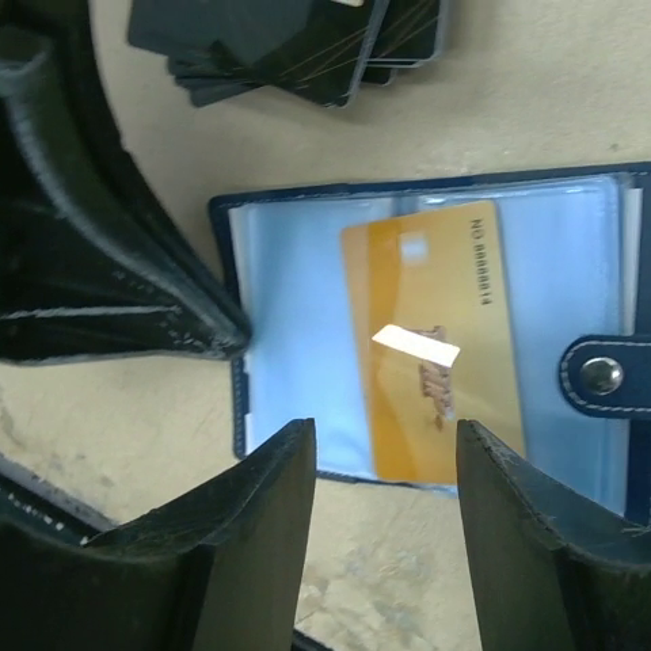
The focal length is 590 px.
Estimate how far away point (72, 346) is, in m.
0.191
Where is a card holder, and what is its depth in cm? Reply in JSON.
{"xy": [617, 369], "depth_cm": 15.2}
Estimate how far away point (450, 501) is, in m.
0.204
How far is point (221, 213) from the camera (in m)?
0.217
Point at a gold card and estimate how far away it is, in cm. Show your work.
Pixel: (421, 258)
Opposite edges: (417, 215), (454, 482)
Size in the image = sqrt((454 - 417)**2 + (482 - 215)**2) = 270 px
True size ~ 8.5 cm
Distance from the camera = focal length * true size / size in the image = 590 * 8.5 / 270 = 18.6 cm
